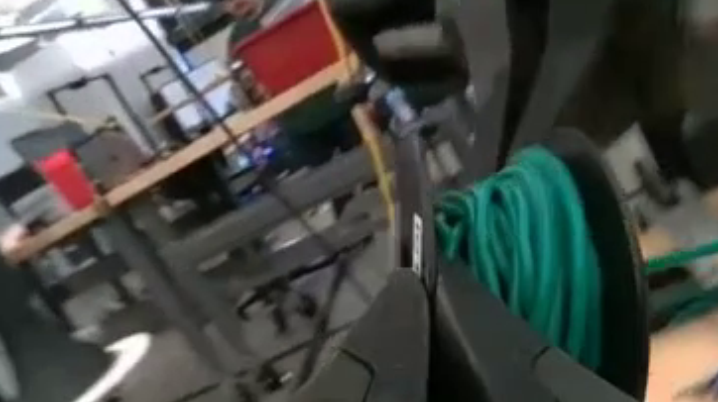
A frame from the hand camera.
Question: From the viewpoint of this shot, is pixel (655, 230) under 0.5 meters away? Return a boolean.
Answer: false

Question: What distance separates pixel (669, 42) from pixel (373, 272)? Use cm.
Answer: 290.6 centimeters

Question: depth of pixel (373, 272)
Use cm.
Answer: 307.1 centimeters

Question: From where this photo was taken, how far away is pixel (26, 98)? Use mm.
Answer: 4743 millimeters

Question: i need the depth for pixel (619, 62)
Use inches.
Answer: 7.9 inches

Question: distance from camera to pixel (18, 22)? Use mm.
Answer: 4788 millimeters

